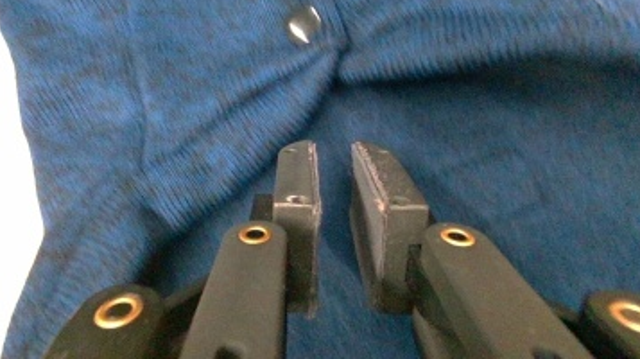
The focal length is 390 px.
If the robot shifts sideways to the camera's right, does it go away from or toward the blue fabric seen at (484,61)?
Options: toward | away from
toward

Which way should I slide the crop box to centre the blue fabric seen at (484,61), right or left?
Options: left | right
right

